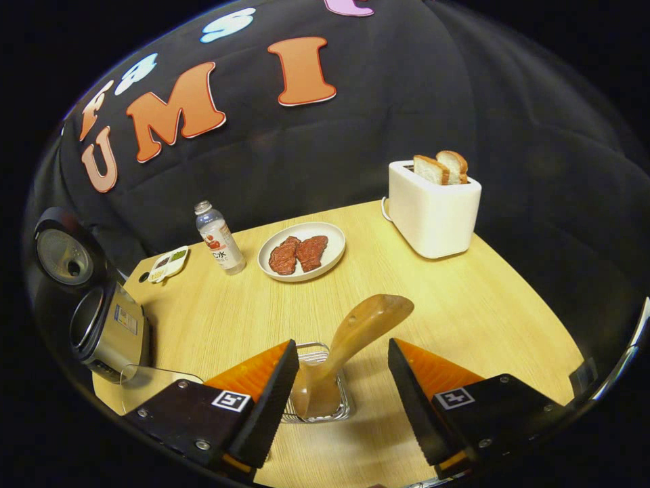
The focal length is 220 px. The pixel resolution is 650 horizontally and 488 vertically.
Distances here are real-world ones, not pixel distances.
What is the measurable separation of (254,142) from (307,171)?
179 mm

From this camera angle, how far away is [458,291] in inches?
11.95

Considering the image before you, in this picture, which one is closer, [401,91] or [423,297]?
[423,297]

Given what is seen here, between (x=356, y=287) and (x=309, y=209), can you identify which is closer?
(x=356, y=287)

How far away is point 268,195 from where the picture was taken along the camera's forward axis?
62.5 centimetres

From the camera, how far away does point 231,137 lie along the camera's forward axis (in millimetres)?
503

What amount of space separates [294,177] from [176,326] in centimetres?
53.2

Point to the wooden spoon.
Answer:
[349, 346]

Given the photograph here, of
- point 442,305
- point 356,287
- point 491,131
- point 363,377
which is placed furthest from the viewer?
point 491,131

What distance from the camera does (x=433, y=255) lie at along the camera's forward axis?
0.366 metres

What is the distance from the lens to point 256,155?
0.547 metres

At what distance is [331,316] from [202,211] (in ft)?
1.114

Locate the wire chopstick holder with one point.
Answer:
(345, 406)

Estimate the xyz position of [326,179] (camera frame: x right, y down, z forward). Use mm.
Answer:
(1, -213, 609)

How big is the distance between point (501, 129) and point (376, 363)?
0.760m

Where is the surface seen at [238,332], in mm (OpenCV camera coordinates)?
(-151, 170, 326)

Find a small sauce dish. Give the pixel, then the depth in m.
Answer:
(168, 263), 0.562 m

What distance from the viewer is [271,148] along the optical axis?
0.539m

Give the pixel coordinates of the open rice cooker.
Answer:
(98, 318)

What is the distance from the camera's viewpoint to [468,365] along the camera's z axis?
0.637 feet

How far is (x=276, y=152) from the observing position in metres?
0.548

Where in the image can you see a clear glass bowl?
[156,383]
